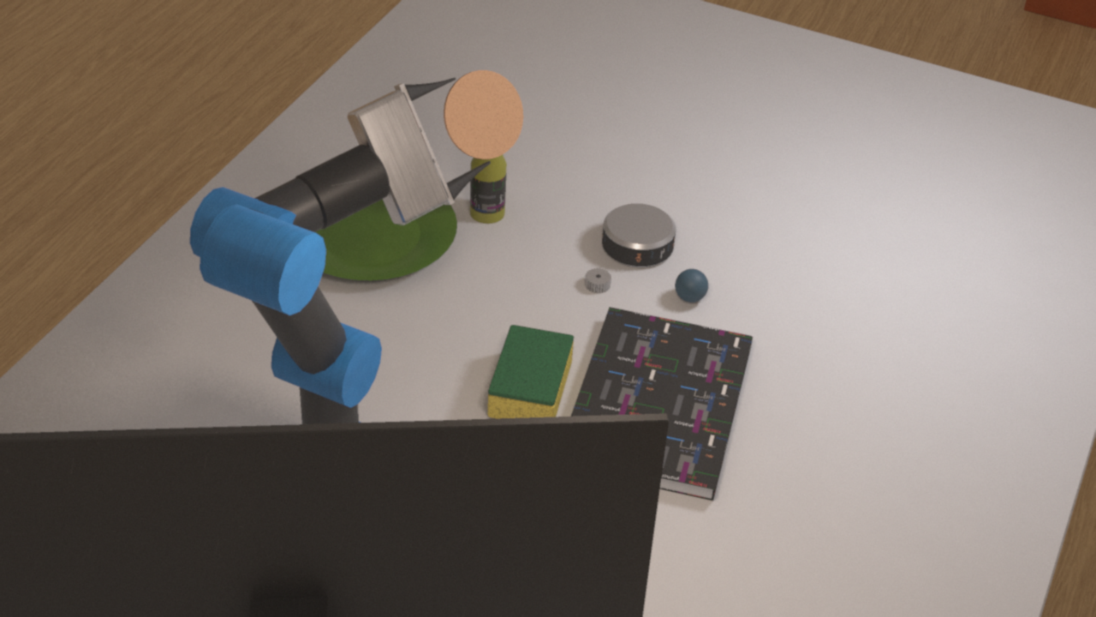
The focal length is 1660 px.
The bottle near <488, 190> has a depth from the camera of 195 cm.
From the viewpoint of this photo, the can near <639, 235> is 192 cm away.
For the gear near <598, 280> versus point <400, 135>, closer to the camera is point <400, 135>.
